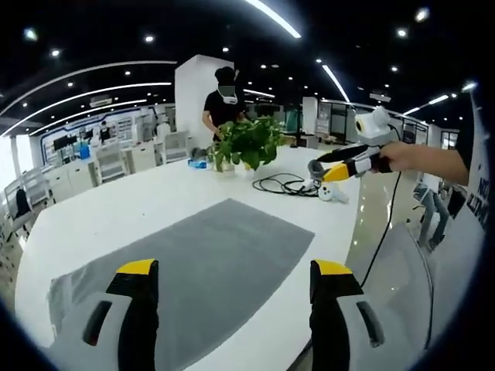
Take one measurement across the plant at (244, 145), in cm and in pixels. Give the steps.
Real size ≈ 20.5 cm
Opposite edges: (241, 120), (247, 164)
Size in the image = sqrt((247 - 241)^2 + (164 - 120)^2) = 44 px
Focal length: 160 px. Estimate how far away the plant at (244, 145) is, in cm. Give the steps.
Distance = focal length * real size / size in the image = 160 * 20.5 / 44 = 74.5 cm
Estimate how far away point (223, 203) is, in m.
0.585
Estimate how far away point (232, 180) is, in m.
0.793
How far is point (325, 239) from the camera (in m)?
0.385
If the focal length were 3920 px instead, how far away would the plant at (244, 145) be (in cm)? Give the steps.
Distance = focal length * real size / size in the image = 3920 * 20.5 / 44 = 1826.4 cm
